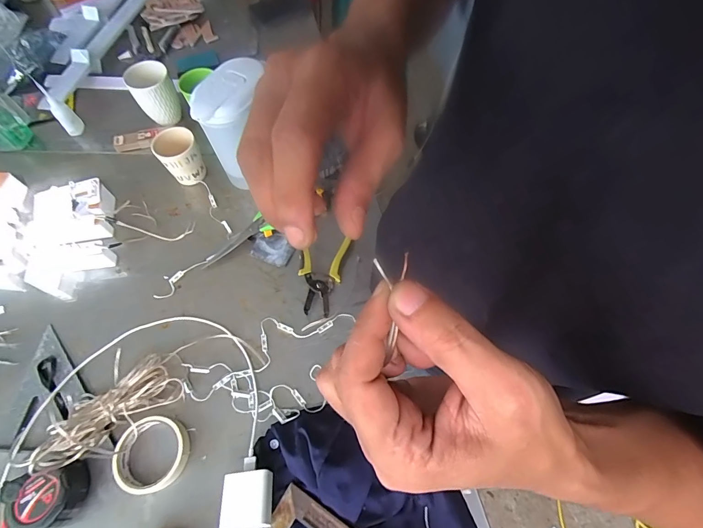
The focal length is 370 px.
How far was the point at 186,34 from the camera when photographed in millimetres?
916

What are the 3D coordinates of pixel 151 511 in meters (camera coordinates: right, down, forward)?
(-0.260, 0.321, 0.478)

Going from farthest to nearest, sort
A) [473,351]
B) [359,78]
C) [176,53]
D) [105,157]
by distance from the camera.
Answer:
[176,53] > [105,157] > [359,78] > [473,351]

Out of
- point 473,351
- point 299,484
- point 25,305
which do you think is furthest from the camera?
point 25,305

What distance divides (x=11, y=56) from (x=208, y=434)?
951 millimetres

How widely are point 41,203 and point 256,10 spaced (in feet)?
2.321

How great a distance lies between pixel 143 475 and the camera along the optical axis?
19.80 inches

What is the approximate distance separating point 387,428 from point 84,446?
0.517 m

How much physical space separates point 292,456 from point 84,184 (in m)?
0.581

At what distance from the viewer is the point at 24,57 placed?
0.824 meters

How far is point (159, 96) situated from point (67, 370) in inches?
19.84

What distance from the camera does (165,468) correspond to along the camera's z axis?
506 mm

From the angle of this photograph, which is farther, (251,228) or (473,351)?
(251,228)

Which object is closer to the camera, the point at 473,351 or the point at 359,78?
the point at 473,351

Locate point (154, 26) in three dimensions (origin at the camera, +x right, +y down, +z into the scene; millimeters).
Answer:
(-492, -593, 917)

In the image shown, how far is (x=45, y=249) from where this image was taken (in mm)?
622

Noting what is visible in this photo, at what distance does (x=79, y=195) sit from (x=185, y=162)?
0.191 metres

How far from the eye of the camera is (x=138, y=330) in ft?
1.888

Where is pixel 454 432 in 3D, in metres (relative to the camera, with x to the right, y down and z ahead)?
(0.042, 0.069, 0.151)

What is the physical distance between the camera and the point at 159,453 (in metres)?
0.512

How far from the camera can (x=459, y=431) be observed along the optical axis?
5.94 inches

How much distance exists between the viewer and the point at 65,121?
2.503ft
